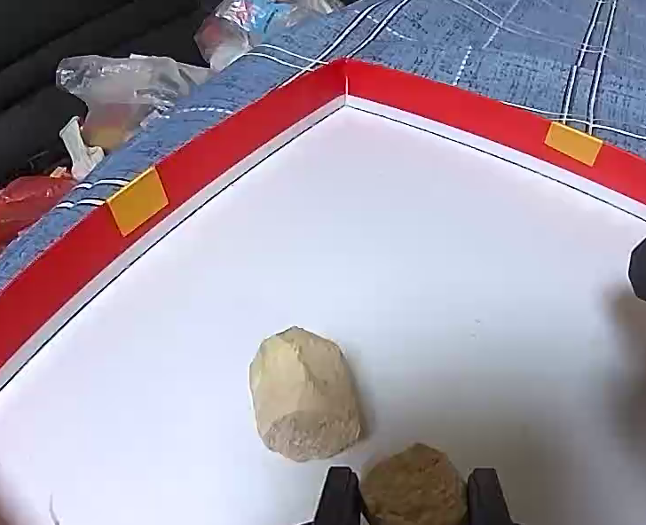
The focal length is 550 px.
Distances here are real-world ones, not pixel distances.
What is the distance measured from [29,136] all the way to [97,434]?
31.94 inches

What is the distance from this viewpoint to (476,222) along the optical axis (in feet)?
0.682

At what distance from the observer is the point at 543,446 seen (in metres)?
0.137

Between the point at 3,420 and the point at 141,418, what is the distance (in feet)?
0.177

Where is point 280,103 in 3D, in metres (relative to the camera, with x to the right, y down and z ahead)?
(-0.021, -0.073, 0.245)

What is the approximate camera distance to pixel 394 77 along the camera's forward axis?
256 millimetres

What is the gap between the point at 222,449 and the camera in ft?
0.477

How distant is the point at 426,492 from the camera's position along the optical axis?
106 millimetres

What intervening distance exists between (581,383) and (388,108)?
0.170 metres

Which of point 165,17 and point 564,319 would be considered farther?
point 165,17

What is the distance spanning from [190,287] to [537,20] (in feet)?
1.170

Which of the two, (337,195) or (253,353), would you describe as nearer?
(253,353)

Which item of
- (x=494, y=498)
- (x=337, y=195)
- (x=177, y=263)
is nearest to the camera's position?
(x=494, y=498)

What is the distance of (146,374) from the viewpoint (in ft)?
0.543

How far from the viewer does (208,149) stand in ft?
0.720

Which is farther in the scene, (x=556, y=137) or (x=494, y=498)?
(x=556, y=137)

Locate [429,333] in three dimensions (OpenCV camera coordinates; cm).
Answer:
(3.3, 2.2, 16.9)

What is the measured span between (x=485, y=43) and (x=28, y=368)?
1.112 feet

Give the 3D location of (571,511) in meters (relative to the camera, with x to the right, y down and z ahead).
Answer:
(0.064, 0.065, 0.122)

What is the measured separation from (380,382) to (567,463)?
0.059m

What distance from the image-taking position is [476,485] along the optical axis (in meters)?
0.102

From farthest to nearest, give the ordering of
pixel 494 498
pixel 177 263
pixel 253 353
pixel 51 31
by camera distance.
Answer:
pixel 51 31 → pixel 177 263 → pixel 253 353 → pixel 494 498

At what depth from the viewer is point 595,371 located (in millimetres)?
154
